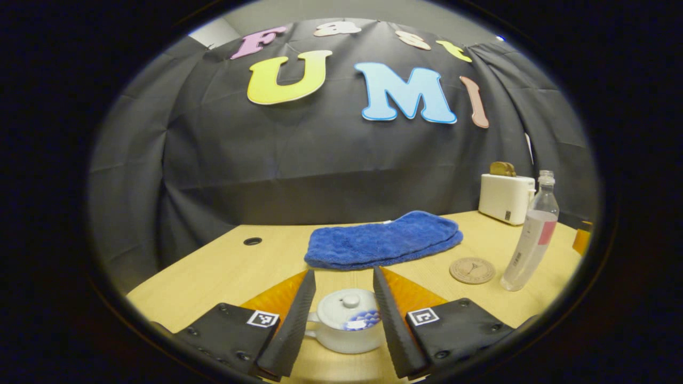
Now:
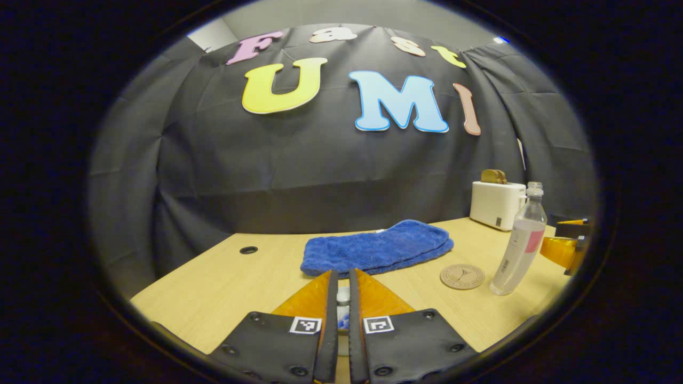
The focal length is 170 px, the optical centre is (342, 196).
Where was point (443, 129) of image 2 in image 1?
[451, 120]
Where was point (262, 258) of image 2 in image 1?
[265, 249]
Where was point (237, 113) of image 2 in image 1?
[241, 105]
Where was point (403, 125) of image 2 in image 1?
[411, 115]
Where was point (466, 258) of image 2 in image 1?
[476, 252]
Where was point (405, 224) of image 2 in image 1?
[413, 215]
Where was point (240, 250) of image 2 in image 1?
[244, 242]
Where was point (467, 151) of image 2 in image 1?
[475, 144]
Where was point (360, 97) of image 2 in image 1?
[366, 87]
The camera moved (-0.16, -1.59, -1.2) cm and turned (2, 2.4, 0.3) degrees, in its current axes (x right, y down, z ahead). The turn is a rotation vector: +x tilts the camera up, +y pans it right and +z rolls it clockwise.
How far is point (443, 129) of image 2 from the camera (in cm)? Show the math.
Same point in image 1: (451, 120)
Lens distortion: too large to triangulate
Depth by eye ≈ 54.0 cm
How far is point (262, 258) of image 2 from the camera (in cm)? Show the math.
Same point in image 1: (265, 249)
Lens distortion: too large to triangulate
Depth by eye ≈ 38.9 cm
